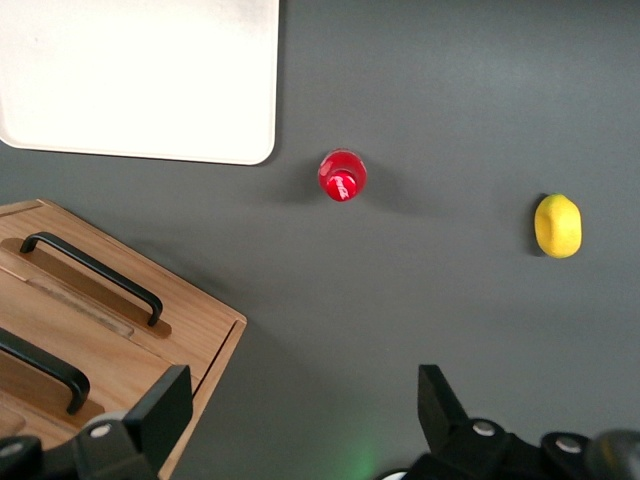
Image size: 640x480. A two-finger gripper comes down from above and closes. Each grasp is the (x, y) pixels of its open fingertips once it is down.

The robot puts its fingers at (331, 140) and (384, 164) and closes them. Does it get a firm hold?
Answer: No

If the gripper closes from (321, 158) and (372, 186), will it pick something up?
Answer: Yes

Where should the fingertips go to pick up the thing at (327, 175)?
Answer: [[304, 166], [378, 187]]

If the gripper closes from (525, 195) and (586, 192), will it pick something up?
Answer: No

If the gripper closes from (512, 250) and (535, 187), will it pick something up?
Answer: No

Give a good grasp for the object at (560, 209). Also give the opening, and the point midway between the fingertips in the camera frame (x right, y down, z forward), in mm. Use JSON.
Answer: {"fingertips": [[522, 245], [587, 213]], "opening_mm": 89, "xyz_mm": [305, -14, 507]}

